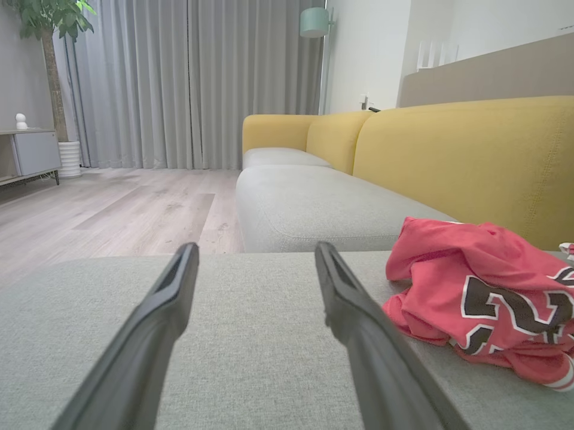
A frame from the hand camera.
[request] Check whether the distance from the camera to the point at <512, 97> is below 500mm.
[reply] No.
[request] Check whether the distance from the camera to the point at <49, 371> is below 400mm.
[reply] Yes.
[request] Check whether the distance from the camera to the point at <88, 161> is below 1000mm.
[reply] No.
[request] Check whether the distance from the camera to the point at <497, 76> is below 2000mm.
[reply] Yes.
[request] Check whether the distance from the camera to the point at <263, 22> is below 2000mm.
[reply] No.
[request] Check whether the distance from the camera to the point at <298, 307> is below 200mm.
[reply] No.
